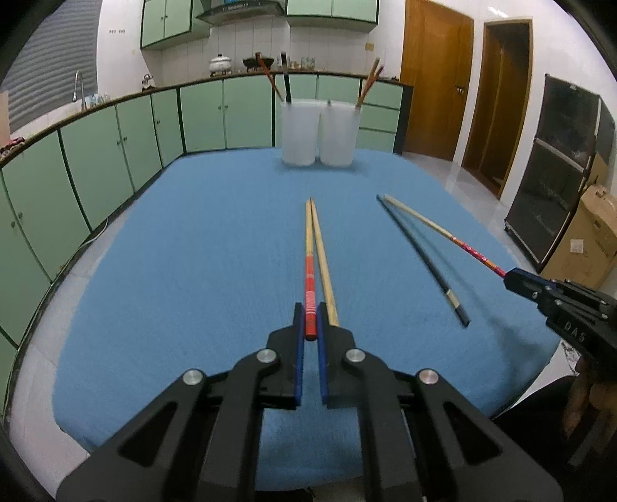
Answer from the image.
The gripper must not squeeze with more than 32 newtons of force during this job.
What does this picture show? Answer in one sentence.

A kitchen with green cabinets, where black grippers are around a blue-topped table that has thin sticks and two white containers on it.

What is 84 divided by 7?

84 divided by 7 is 12.

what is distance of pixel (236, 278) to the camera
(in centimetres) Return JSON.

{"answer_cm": 22.0}

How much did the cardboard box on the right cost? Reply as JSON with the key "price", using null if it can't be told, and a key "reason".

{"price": null, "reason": "The photo does not show what the box cost."}

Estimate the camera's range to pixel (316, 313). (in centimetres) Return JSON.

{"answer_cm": 11.5}

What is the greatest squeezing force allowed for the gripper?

32 newtons

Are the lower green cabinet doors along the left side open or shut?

They are shut.

